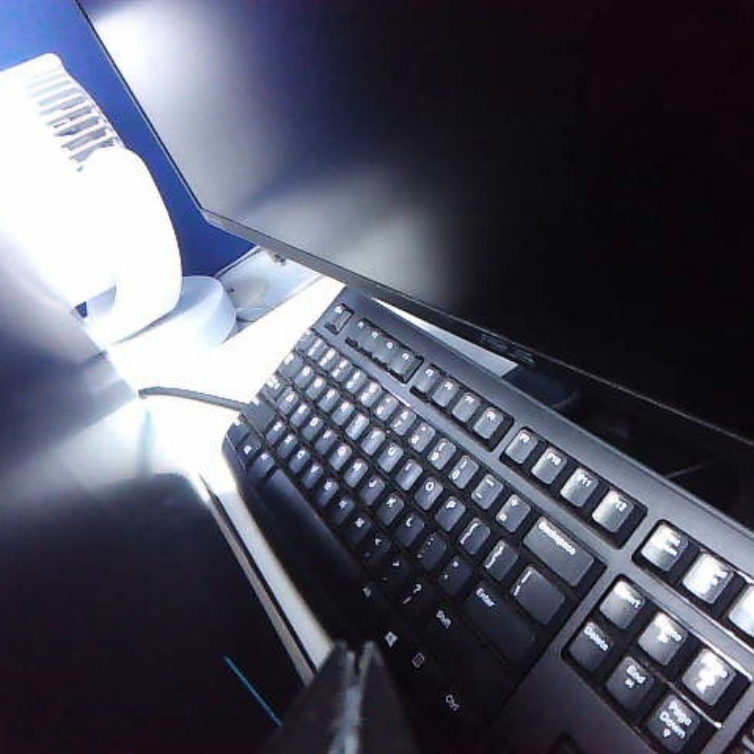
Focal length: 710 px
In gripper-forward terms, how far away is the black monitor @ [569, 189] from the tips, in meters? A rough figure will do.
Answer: About 0.12 m
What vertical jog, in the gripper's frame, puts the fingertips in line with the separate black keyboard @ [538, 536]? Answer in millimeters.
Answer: Down: 139 mm
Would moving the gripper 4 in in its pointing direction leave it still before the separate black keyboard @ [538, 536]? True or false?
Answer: True
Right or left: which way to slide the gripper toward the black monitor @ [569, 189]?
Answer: Right
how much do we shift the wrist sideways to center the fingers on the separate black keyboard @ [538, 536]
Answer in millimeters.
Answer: Right: 56 mm
